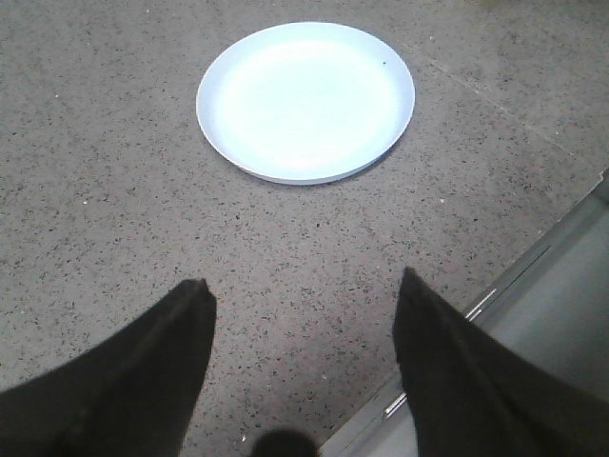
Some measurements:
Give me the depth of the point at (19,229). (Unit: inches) 14.1
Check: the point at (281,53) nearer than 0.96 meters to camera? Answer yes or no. yes
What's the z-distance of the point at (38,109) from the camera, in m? 0.429
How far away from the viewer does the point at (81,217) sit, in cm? 36.2
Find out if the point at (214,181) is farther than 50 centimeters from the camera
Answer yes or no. no
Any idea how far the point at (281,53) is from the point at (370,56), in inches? 3.3
